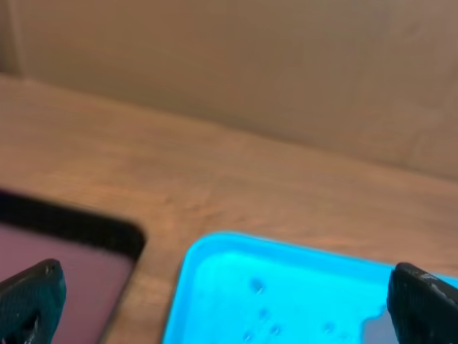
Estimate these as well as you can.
**Question:** my fingertips and the tray near [271, 291]: how far apart, in centimetres? Roughly is fine.
**Answer:** 23 centimeters

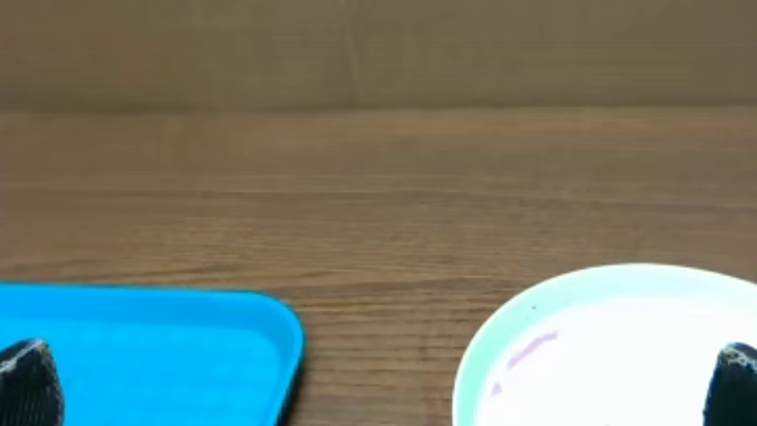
**Question:** my fingertips and the tray near [174, 358]: how far apart, in centimetres? Roughly is fine.
**Answer:** 31 centimeters

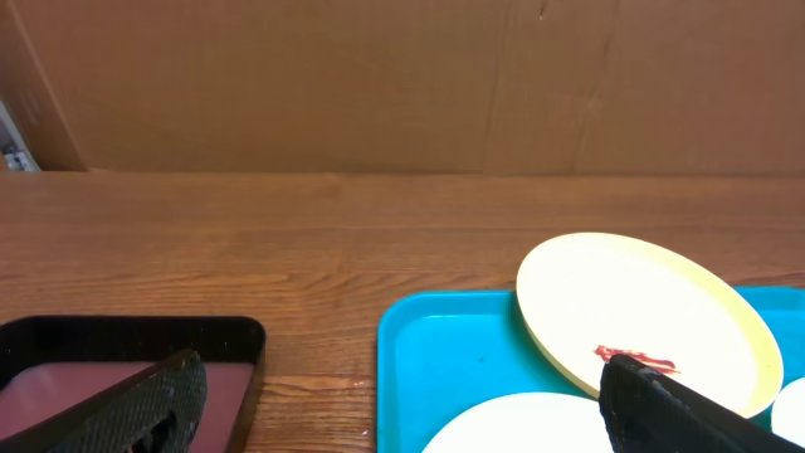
**Question:** my fingertips and the tray near [459, 357]: how far apart, in centimetres? Roughly is fine.
**Answer:** 23 centimeters

